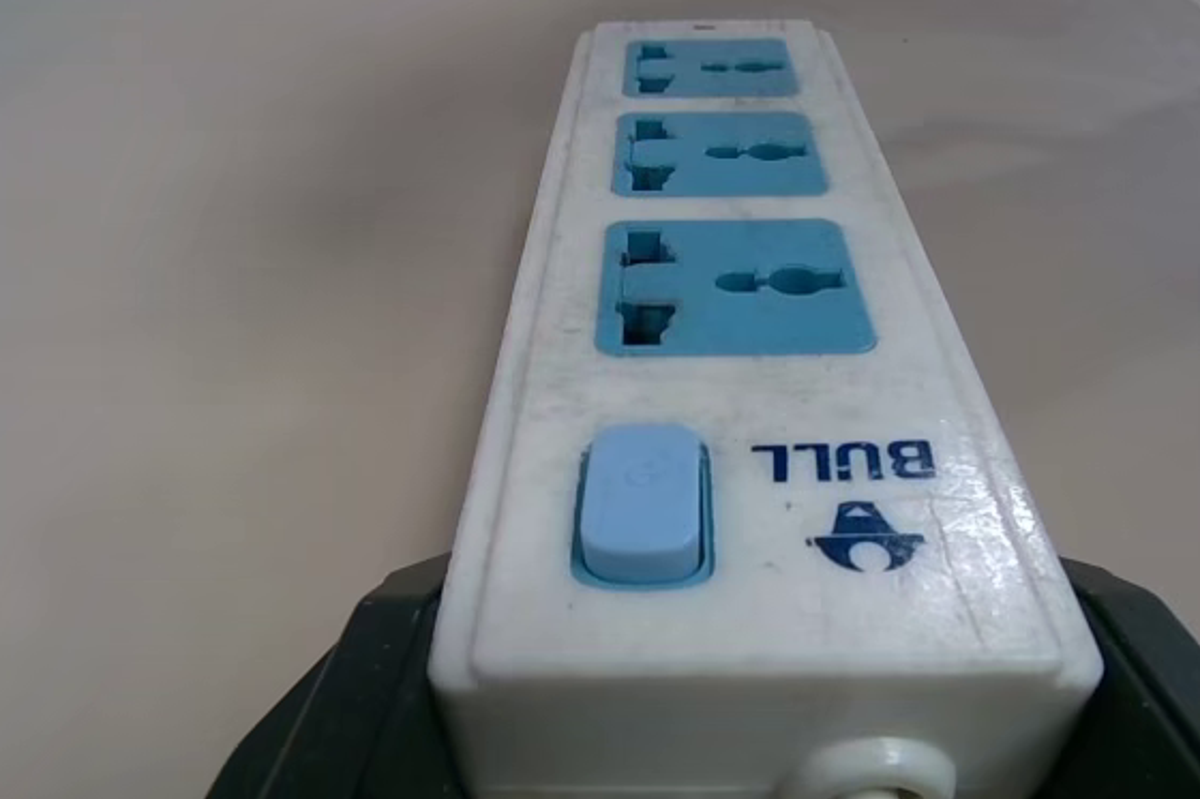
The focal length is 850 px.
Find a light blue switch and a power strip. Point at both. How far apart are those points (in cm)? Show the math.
Light blue switch: at (641, 480), depth ≈ 7.9 cm
Power strip: at (757, 588), depth ≈ 7.4 cm
Offset in the image plane ≈ 1.4 cm
Depth offset = 7.9 − 7.4 = 0.5 cm
Straight-line distance = √(offset in the image plane² + depth offset²) = √(1.4² + 0.5²) = 1.5 cm
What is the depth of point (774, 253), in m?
0.113
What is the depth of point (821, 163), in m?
0.134
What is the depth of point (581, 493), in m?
0.082
